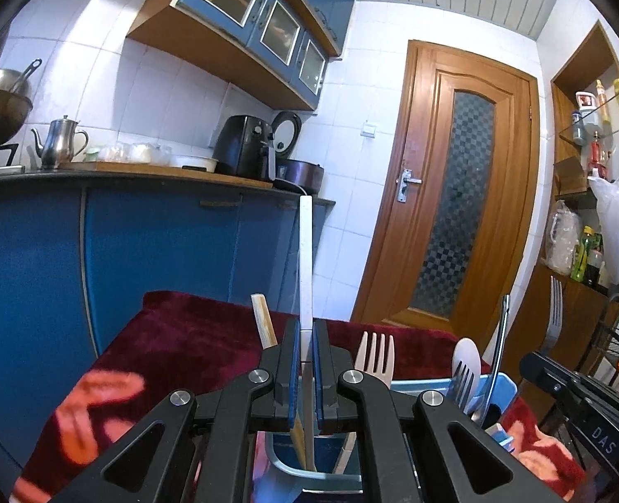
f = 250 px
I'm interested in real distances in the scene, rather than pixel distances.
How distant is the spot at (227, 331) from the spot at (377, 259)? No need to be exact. Roughly 1135 mm
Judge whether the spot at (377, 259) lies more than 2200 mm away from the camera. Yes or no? No
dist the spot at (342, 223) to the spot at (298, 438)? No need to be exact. Roughly 1366 mm
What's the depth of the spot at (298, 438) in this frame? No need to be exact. Roughly 99 mm
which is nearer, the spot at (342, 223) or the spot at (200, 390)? The spot at (200, 390)
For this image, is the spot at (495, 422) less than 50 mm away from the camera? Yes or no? No
